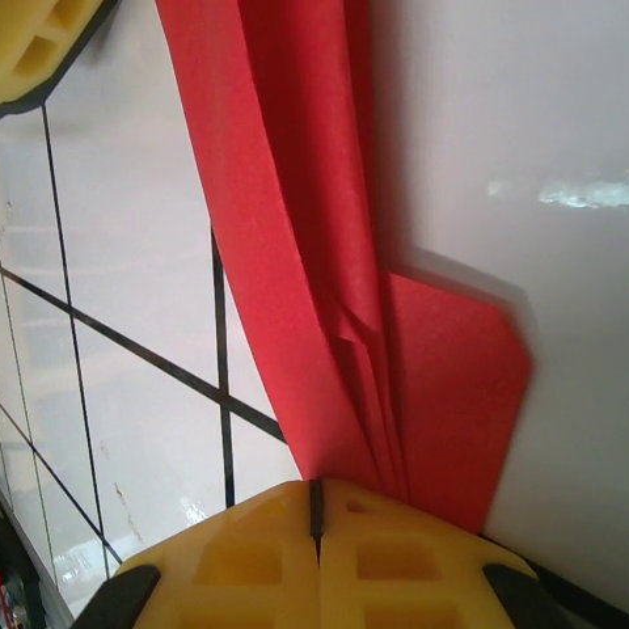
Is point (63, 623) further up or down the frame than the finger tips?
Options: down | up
down
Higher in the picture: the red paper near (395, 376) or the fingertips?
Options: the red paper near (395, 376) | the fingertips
the red paper near (395, 376)
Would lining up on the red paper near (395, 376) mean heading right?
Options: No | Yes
Yes
